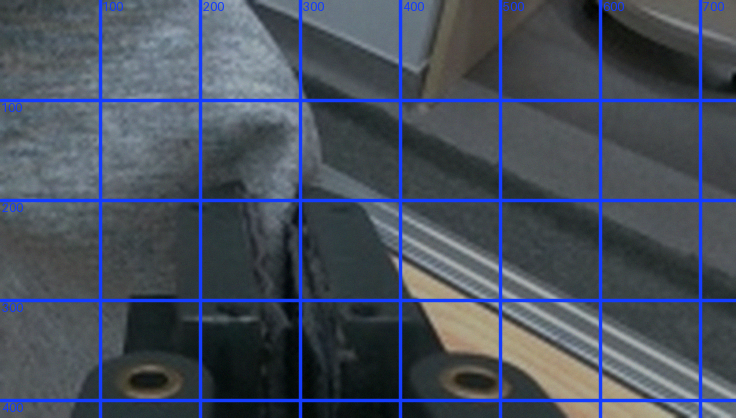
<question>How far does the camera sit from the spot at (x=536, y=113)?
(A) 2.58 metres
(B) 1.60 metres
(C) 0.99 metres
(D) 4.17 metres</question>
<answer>B</answer>
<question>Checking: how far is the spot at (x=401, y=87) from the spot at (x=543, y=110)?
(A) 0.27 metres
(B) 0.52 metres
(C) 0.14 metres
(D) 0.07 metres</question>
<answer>A</answer>
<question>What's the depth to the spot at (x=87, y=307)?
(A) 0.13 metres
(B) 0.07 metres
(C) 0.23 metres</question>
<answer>A</answer>
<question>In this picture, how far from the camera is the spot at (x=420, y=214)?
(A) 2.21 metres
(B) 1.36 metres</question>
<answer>B</answer>
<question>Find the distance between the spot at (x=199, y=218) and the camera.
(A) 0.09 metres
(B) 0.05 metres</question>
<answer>A</answer>
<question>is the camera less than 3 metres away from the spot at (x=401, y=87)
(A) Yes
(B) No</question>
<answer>A</answer>
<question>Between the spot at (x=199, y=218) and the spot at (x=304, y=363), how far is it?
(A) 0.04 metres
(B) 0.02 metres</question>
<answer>B</answer>
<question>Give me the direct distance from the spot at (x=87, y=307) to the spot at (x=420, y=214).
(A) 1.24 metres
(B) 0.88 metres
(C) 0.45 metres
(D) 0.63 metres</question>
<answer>A</answer>
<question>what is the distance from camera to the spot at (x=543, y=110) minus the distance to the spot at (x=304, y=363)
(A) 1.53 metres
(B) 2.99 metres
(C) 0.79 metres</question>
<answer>A</answer>
